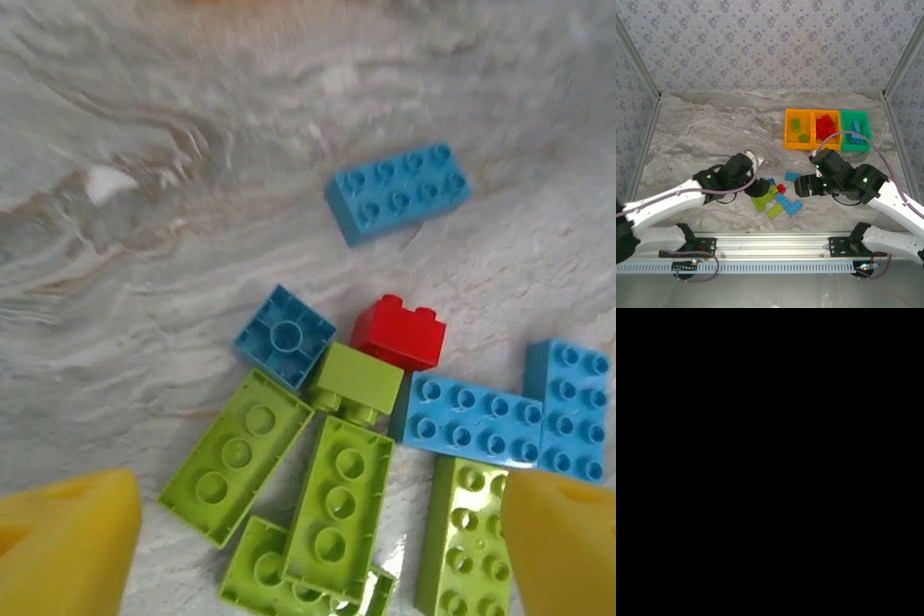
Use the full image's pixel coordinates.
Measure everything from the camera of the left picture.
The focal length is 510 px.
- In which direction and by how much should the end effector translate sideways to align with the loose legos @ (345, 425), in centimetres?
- right: 1.1 cm
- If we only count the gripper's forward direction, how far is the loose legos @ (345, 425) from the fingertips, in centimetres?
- 10.1 cm
